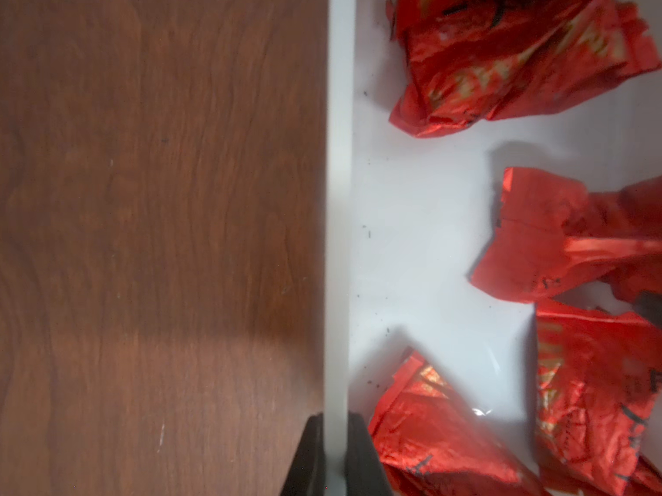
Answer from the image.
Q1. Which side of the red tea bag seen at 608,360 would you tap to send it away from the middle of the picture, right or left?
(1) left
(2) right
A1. (1)

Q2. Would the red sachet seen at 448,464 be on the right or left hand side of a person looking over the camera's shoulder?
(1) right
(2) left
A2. (1)

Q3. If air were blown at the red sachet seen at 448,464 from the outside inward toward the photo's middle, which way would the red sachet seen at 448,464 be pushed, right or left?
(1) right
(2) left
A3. (2)

